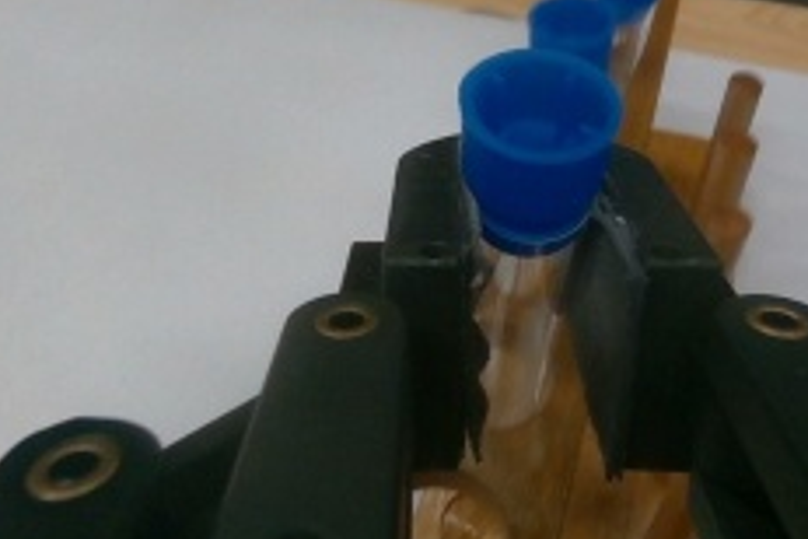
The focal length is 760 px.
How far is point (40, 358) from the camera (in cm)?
23.8
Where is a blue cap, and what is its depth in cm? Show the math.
Position in the image: (540, 103)
Endpoints: (540, 50), (540, 253)
Size in the image = 253 - 50 = 203 px
True size ≈ 2.1 cm
Distance = focal length × true size / size in the image = 760 × 2.1 / 203 = 7.9 cm
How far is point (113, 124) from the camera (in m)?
0.326
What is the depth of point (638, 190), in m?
0.089
